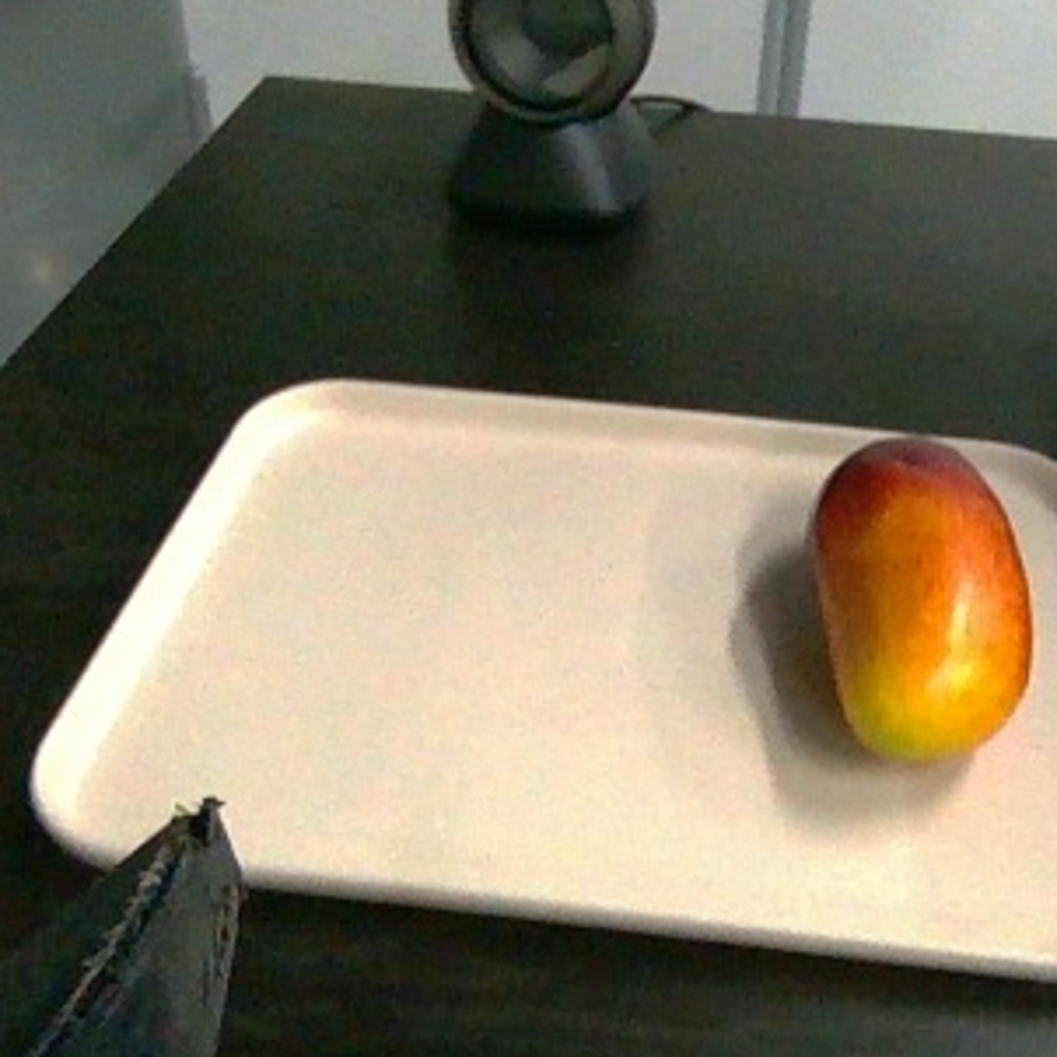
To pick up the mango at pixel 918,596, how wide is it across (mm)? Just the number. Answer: 58
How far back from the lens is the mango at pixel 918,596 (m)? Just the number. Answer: 0.381
